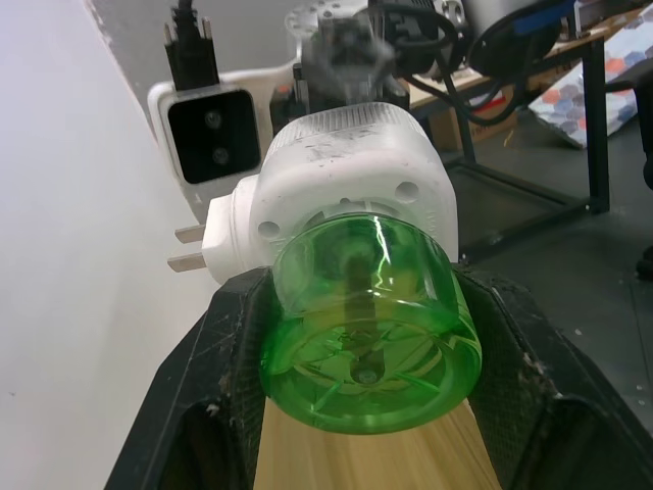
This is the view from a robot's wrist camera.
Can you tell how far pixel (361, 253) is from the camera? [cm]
The camera is 8.0 cm from pixel (361, 253).
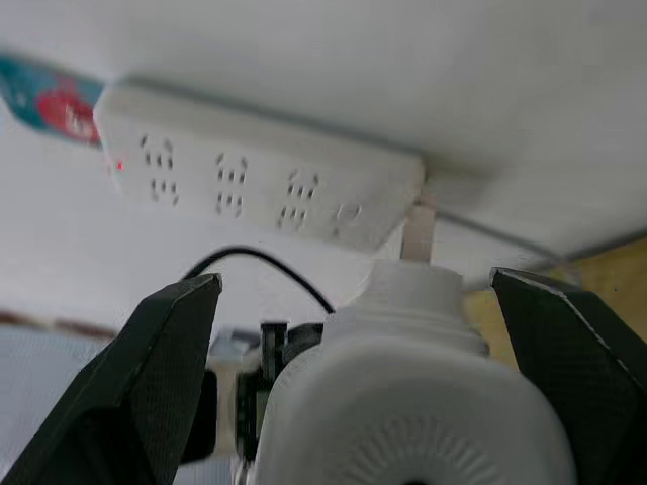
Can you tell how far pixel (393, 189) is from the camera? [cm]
The camera is 23.1 cm from pixel (393, 189).
